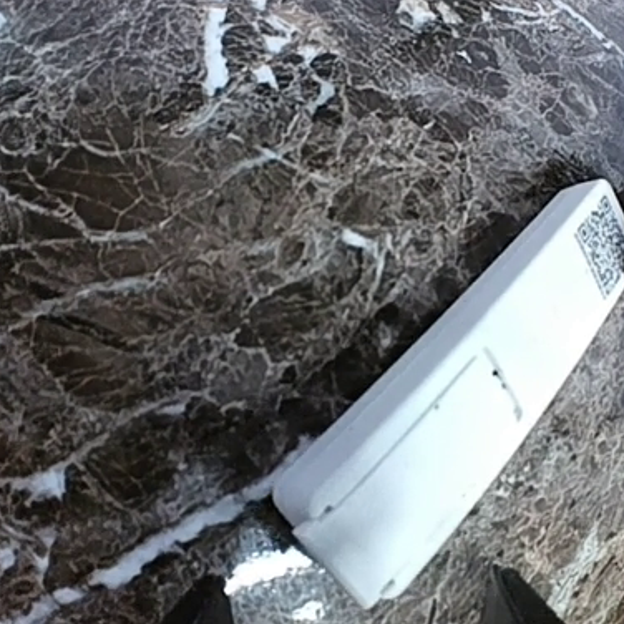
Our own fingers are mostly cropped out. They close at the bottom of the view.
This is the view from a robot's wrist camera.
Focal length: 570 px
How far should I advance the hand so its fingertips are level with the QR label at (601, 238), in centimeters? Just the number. 10.1
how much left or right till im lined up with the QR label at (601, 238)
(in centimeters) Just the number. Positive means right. +7.9
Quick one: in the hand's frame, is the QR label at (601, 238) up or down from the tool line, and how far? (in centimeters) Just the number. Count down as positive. -3.5
